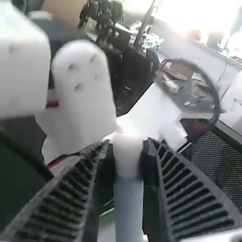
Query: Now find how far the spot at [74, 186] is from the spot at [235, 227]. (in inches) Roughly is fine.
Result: 2 inches.
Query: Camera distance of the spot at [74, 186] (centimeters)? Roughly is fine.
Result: 11 centimeters.
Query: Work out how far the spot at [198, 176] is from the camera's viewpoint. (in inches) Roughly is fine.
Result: 4 inches.
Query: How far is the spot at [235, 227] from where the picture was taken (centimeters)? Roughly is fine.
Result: 8 centimeters.
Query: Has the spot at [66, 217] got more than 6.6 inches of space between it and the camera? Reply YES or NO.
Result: NO.
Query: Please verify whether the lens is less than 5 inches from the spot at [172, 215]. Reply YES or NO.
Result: YES.
